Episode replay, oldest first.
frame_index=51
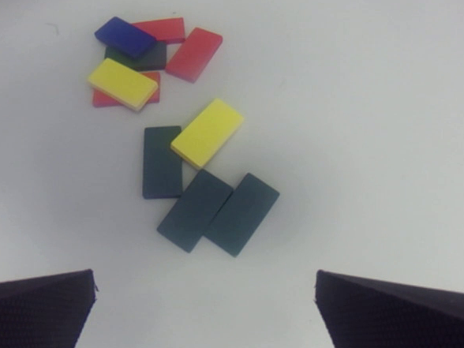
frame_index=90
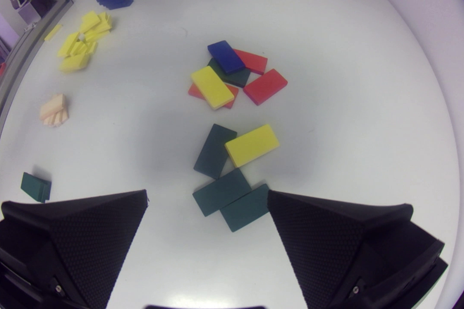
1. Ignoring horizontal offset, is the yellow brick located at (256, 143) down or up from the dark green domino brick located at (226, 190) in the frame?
up
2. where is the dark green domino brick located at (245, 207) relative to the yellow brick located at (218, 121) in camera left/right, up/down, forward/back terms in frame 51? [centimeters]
right 1.4 cm, then down 4.9 cm, then back 1.5 cm
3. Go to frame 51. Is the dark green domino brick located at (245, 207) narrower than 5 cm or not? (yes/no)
yes
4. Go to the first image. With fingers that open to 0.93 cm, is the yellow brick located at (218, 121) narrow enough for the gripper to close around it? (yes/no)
no
